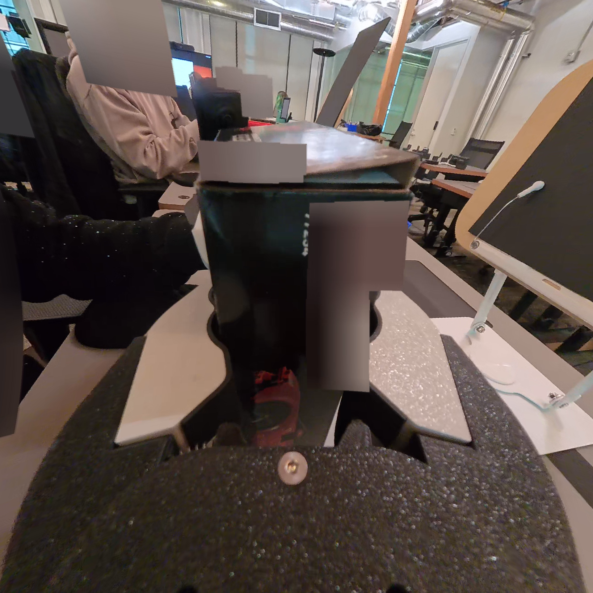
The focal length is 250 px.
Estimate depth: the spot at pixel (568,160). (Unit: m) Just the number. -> 0.28
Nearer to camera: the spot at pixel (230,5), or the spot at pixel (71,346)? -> spot at pixel (71,346)
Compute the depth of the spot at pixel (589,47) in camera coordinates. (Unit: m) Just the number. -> 3.29
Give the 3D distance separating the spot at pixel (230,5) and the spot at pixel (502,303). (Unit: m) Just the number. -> 7.20
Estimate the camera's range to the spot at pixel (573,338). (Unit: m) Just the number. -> 1.47
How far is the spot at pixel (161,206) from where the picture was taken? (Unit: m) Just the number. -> 0.72
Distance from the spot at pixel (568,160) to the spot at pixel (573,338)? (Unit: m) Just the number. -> 1.83
